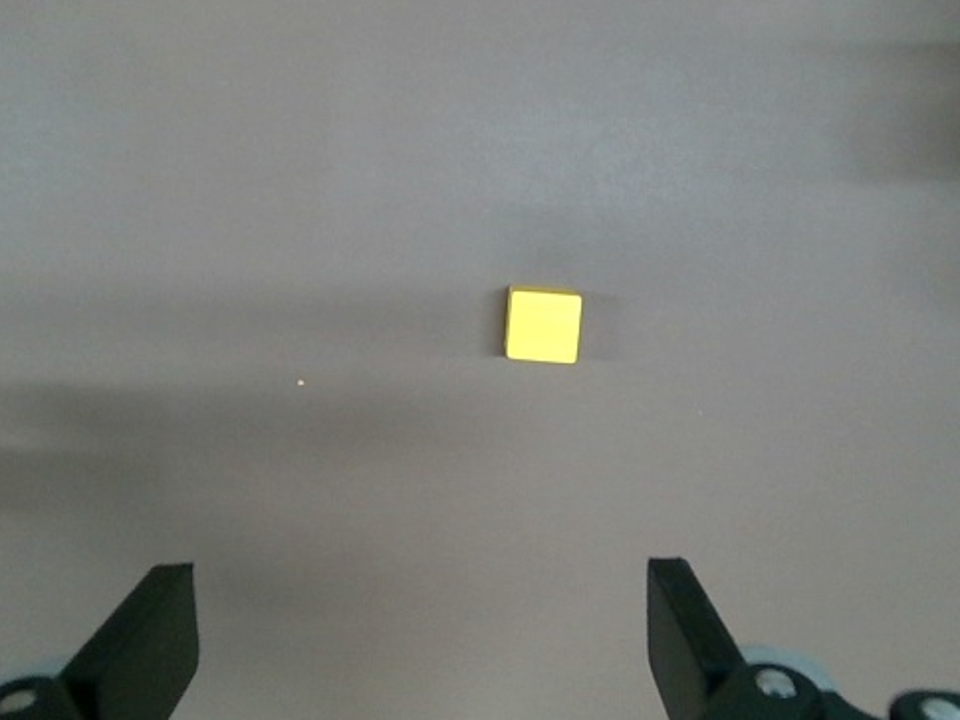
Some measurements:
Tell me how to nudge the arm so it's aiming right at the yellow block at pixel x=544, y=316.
Correction is 6.5 centimetres right and 0.1 centimetres up.
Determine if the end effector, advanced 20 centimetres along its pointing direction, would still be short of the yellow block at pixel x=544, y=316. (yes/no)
Yes.
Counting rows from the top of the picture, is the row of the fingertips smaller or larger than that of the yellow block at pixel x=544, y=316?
The row number is larger for the fingertips.
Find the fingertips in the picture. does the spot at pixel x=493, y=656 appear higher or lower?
The spot at pixel x=493, y=656 is lower in the picture.
